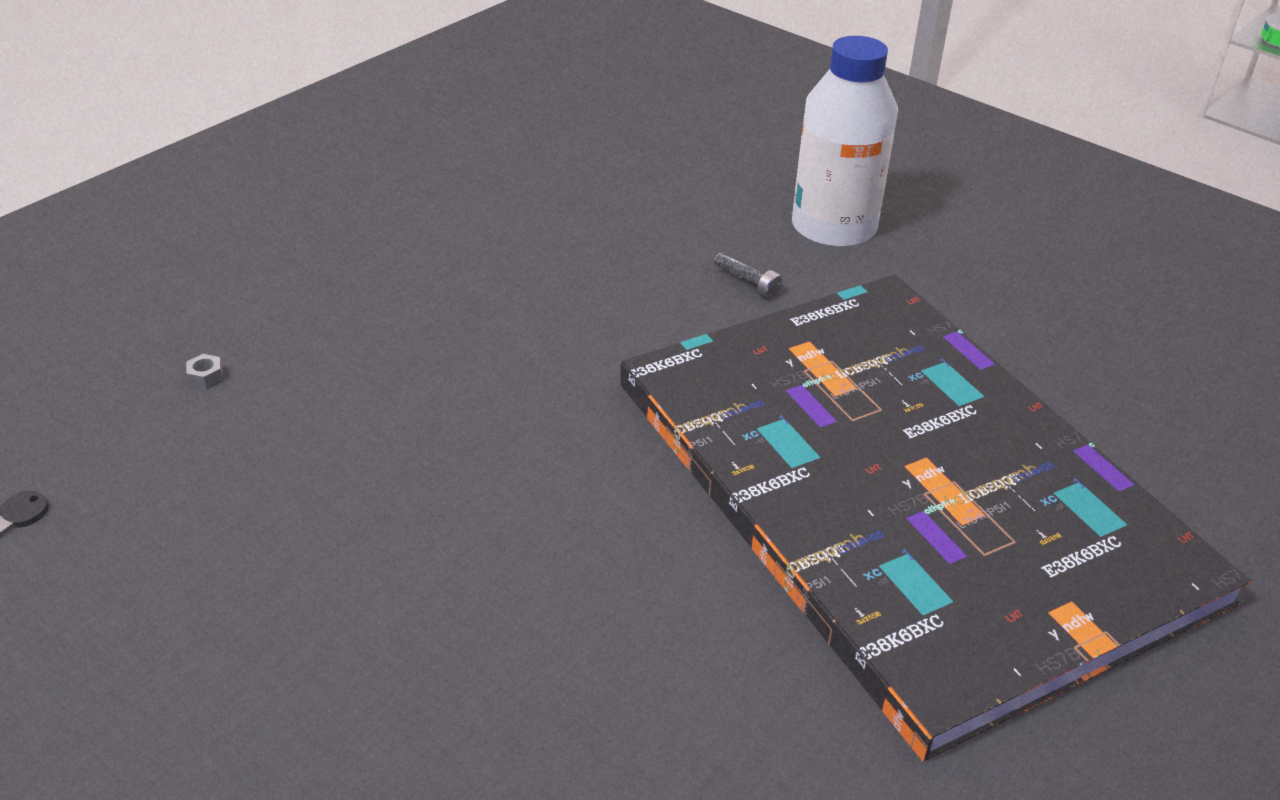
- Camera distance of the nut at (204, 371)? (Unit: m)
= 0.64
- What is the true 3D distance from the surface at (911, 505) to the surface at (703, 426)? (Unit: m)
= 0.10
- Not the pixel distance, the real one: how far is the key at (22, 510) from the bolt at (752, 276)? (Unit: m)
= 0.38
